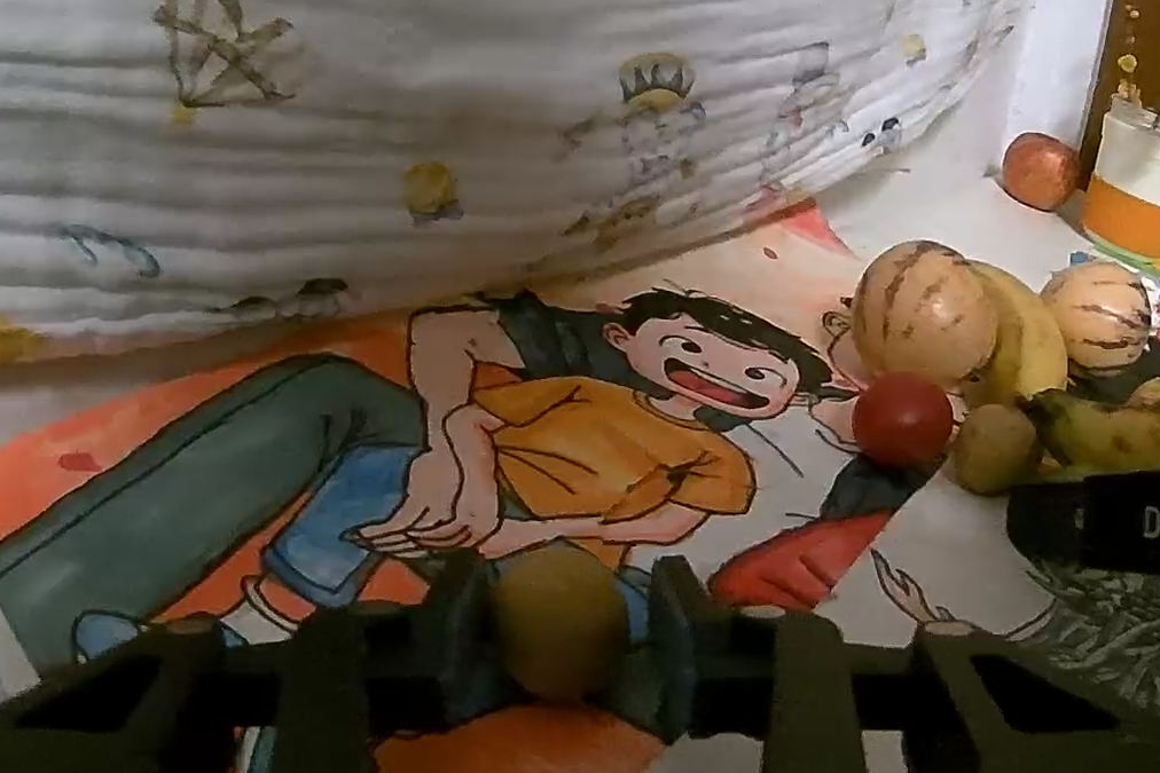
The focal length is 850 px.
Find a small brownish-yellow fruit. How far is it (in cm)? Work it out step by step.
Position in the image: (562, 623)
Opposite edges: (546, 545), (576, 699)
Size in pixels = sqrt((576 - 546)**2 + (699 - 545)**2) = 157 px
Actual size ~ 2.8 cm
Distance from the camera = focal length * actual size / size in pixels = 850 * 2.8 / 157 = 15.2 cm
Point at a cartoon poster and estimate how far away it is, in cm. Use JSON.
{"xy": [632, 416], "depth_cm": 23.7}
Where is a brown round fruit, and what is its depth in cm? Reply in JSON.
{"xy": [1097, 302], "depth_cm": 29.1}
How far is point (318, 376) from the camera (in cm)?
22.2
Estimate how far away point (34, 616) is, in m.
0.138
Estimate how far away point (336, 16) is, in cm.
16.4
